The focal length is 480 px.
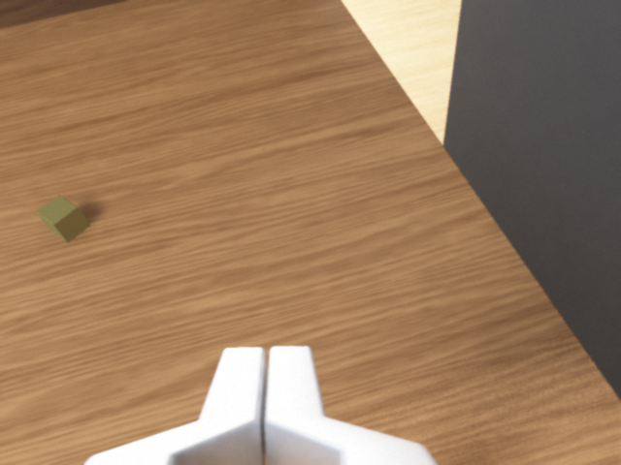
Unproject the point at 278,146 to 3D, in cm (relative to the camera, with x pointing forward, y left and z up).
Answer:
(48.2, 3.2, 8.7)

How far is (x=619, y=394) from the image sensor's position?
2.486 feet

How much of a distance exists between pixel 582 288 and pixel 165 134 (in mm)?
688

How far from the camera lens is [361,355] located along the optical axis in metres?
0.33

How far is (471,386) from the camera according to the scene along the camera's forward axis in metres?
0.30

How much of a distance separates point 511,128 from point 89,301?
0.77 metres

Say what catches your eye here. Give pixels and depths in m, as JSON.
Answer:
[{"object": "block", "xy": [63, 218], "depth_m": 0.413}]

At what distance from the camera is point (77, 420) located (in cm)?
32.0

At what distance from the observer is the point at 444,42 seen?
2.21 m

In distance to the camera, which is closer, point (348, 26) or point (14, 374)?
point (14, 374)

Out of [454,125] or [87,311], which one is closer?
[87,311]

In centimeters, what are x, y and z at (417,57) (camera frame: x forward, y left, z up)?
(215.5, -48.6, 79.4)

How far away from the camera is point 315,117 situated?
50.6 cm

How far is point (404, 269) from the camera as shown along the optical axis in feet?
1.21

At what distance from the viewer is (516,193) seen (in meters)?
0.91

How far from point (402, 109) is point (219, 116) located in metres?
0.20

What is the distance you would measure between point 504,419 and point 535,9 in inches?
25.87

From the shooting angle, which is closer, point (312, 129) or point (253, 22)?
point (312, 129)
